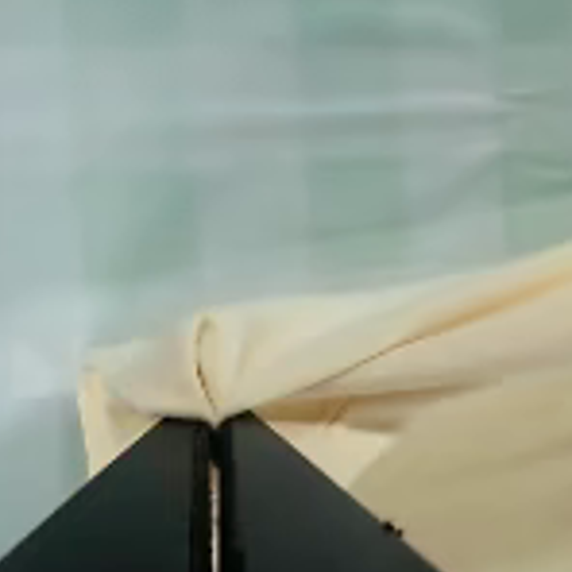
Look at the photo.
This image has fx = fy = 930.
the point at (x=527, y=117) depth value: 35.3 centimetres
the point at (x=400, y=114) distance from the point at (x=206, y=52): 7.3 centimetres
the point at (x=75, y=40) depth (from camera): 29.7 centimetres
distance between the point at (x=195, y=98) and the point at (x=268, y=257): 5.9 centimetres
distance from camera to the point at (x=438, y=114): 34.1 centimetres
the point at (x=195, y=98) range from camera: 31.0 centimetres
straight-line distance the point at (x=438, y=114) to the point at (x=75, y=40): 13.2 centimetres
